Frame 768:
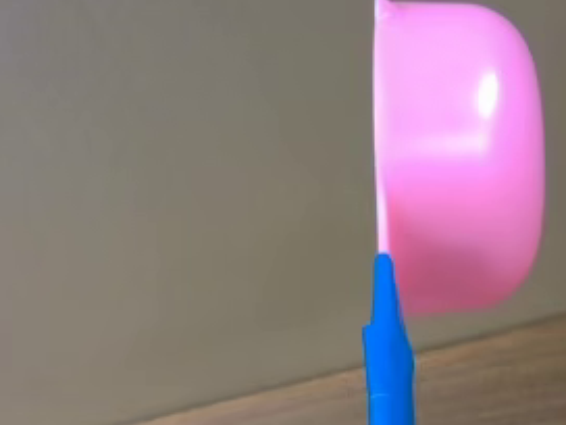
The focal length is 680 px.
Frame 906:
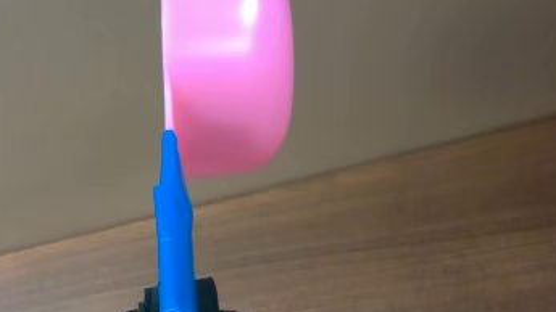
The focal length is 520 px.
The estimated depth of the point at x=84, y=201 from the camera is 62.7 centimeters.
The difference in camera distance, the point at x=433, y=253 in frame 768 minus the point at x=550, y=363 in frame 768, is -43.1 centimeters.
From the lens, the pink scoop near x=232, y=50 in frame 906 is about 13.1 centimeters away.
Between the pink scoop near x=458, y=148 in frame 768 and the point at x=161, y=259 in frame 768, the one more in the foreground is the pink scoop near x=458, y=148 in frame 768.
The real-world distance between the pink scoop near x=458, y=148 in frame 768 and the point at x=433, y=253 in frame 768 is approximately 2.1 centimeters.
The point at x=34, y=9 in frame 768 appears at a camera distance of 47.9 centimeters.
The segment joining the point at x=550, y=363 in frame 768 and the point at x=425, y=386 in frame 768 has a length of 11.8 centimeters.
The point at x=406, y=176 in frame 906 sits 63.0 centimeters from the camera.
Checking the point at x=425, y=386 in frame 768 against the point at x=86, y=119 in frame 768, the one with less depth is the point at x=86, y=119 in frame 768.
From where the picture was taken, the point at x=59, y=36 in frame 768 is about 48.9 centimeters away.
